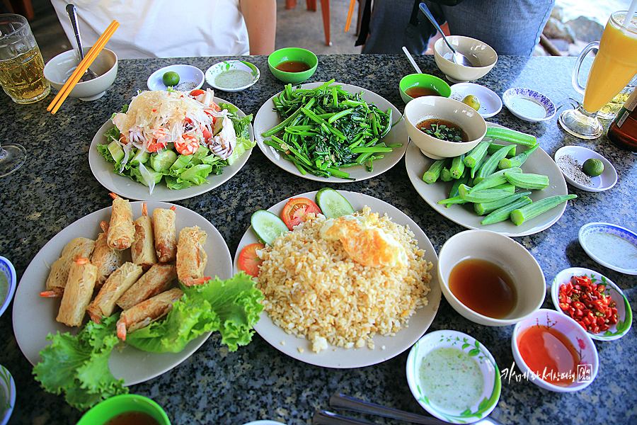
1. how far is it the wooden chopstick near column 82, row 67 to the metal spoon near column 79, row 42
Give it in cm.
7.0 centimeters
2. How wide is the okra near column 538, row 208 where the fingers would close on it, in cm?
1.6 centimeters
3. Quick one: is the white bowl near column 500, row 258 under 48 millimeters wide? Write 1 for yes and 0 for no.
0
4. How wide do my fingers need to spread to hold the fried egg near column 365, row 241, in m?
0.058 meters
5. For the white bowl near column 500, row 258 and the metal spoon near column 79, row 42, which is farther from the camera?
the metal spoon
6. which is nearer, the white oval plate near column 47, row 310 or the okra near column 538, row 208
the white oval plate
